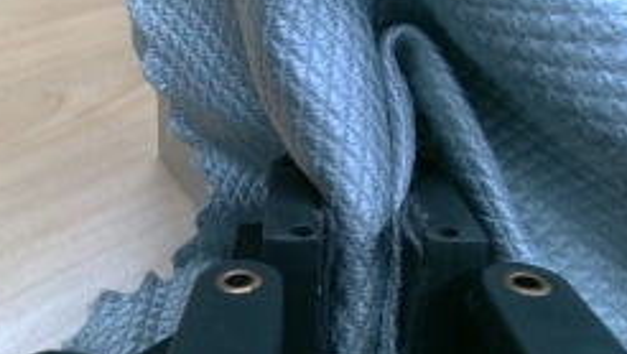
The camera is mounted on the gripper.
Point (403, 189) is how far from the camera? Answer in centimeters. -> 8.8 centimetres
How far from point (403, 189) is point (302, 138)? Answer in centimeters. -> 1.8 centimetres
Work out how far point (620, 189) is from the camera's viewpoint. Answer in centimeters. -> 8.7 centimetres
